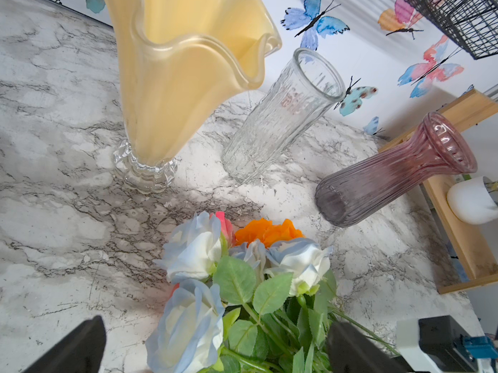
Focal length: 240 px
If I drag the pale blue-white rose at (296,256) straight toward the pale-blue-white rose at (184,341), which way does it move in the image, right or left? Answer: Left
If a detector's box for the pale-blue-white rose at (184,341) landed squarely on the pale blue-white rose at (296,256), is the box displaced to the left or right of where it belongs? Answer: Right
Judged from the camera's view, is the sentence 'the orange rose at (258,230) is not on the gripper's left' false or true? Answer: True
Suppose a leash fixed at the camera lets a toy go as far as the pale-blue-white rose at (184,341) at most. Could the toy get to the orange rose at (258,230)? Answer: No
